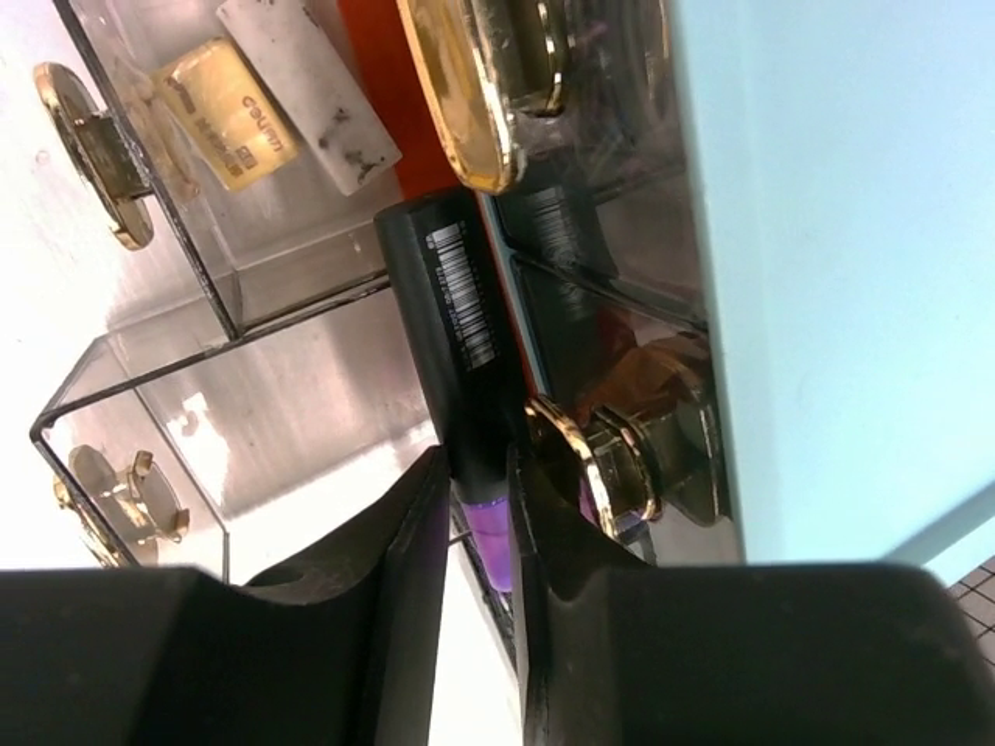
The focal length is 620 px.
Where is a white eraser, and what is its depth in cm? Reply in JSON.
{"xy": [291, 55], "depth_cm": 15.7}
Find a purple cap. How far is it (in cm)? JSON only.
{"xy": [488, 519], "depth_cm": 14.7}
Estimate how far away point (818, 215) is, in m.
0.078
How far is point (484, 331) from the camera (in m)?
0.137
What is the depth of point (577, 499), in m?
0.118
